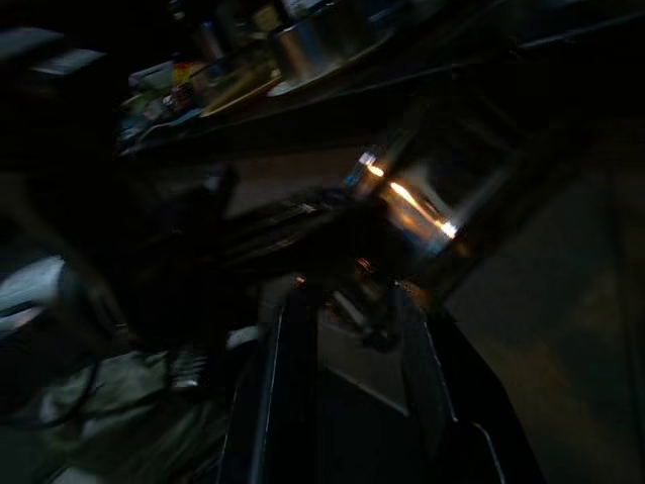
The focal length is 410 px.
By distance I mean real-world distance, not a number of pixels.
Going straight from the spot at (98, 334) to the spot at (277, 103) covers 37.4 centimetres.
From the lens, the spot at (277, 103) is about 50.2 centimetres away.
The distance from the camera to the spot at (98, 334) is 20.4 centimetres.
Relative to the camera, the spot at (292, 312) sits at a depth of 9.0 centimetres.
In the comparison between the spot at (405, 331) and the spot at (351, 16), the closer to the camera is the spot at (405, 331).
